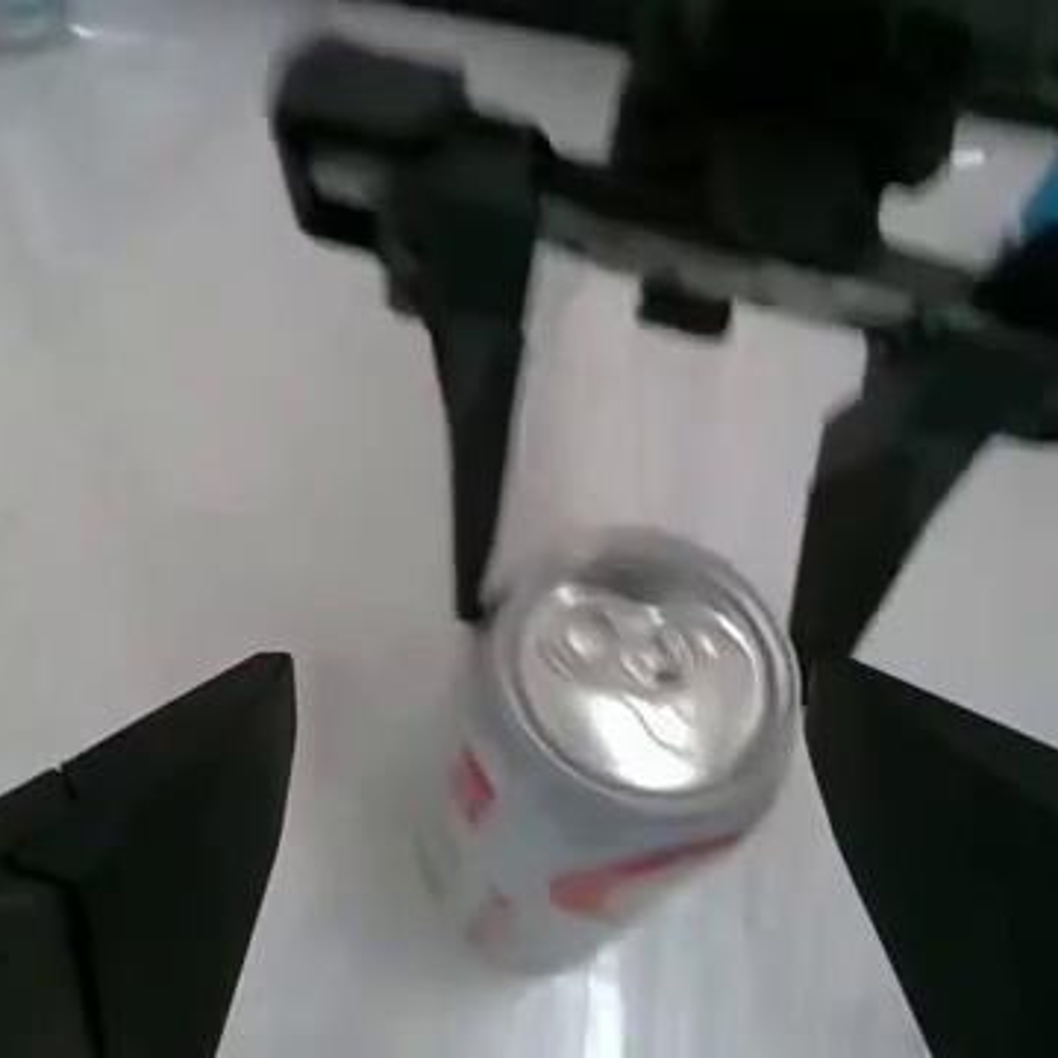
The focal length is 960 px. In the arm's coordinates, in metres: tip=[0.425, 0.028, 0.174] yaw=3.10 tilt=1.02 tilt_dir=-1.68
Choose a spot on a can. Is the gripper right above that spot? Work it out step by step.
Can: pixel (618, 739)
Spot straight below the gripper: (433, 1010)
Gap right in the picture ≈ 0.018 m
Gap up in the picture ≈ 0.015 m
Picture right, in the arm's axes = (cos(yaw), sin(yaw)) = (cos(3.10), sin(3.10)) = (-0.999, 0.042)
Picture up, in the arm's axes = (-sin(yaw), cos(yaw)) = (-0.042, -0.999)
Move = gap right × picture right + gap up × picture up = 0.018 × (-0.999, 0.042) + 0.015 × (-0.042, -0.999) = (-0.019, -0.014) m
Target = tip + move = (0.425, 0.028) + (-0.019, -0.014) = (0.406, 0.014) m
Length of the move = √((-0.019)² + (-0.014)²) = 0.024 m
Lined up (within 0.02 m)? 0.024 ≥ 0.02, so no
